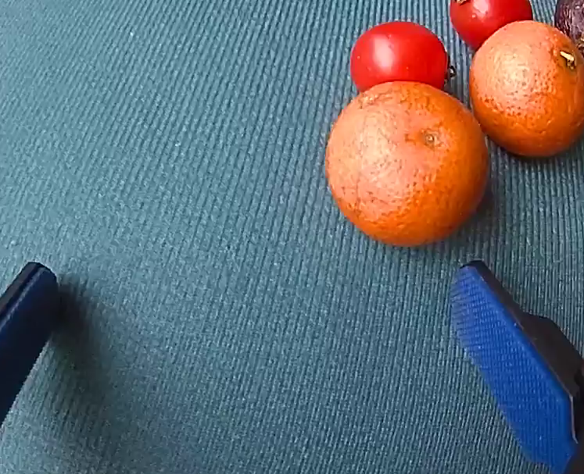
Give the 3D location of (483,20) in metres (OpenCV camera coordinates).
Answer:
(0.063, -0.065, 0.133)

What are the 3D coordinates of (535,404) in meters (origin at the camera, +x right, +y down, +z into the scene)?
(0.043, 0.032, 0.075)

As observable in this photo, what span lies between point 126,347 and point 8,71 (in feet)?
0.347

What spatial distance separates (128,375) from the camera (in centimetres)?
10.9

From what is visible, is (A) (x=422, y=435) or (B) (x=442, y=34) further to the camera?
(B) (x=442, y=34)

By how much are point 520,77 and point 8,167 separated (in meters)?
0.149

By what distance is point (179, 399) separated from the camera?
107 mm

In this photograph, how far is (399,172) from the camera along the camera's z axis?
10.1 cm

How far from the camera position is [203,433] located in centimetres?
10.5

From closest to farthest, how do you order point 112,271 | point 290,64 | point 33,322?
point 33,322 → point 112,271 → point 290,64

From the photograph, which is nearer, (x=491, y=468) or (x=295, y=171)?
(x=491, y=468)

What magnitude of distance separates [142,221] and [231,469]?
6.7 centimetres

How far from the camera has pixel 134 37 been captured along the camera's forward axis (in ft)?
0.479

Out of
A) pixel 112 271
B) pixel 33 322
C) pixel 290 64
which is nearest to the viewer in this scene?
pixel 33 322

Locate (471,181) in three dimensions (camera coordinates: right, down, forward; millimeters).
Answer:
(41, -11, 104)

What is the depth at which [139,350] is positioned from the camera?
0.111m

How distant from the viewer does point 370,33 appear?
0.407ft

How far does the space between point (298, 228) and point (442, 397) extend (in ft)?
0.188

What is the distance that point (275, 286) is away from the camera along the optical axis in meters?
0.119

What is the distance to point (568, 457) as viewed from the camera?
0.200ft

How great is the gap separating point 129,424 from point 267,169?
0.249 feet

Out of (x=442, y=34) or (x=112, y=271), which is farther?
(x=442, y=34)
